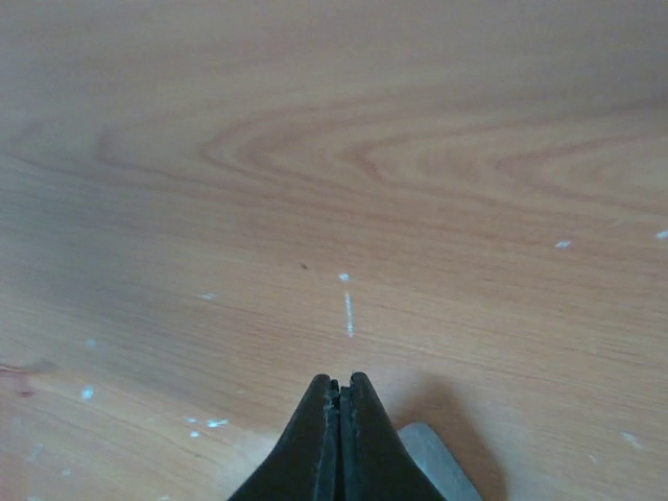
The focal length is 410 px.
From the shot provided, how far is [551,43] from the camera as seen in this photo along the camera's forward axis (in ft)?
0.566

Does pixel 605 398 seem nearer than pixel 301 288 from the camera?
Yes

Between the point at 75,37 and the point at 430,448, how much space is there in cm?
34.7

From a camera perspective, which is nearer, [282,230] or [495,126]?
[495,126]

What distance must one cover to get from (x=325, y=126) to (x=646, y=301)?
16.5 centimetres

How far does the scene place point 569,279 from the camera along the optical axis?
0.570 feet

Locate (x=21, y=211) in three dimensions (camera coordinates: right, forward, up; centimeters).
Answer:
(-24.6, 31.8, 2.9)

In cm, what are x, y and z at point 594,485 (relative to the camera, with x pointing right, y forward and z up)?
(11.2, 17.3, -10.2)

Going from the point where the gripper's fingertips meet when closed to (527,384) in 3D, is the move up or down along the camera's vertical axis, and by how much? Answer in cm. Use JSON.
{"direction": "down", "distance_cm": 2.8}

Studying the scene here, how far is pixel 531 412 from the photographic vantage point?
0.182 meters

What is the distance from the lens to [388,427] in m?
0.066

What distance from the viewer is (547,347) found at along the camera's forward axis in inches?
7.01

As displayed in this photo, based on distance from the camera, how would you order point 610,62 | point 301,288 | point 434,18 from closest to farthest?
point 610,62 → point 434,18 → point 301,288

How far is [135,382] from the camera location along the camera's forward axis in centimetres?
27.7

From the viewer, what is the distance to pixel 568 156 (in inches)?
6.76

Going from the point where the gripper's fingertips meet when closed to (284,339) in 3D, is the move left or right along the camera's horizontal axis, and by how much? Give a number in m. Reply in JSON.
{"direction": "left", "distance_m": 0.029}

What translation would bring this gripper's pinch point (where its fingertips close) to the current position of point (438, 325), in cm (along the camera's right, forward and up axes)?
(4.9, 10.0, -0.4)

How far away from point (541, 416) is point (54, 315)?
33.1cm

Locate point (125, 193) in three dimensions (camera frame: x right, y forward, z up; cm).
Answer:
(-14.0, 27.3, 3.7)

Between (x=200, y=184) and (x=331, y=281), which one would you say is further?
(x=200, y=184)

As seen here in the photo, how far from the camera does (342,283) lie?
21.5cm

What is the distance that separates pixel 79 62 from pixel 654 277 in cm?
36.1

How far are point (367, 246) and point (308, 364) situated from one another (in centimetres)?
7.4

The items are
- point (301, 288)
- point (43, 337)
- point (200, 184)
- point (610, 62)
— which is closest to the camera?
point (610, 62)

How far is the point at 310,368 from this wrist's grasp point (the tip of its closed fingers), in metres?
0.134

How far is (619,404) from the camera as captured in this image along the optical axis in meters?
0.168

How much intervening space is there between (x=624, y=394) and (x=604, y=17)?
155 mm
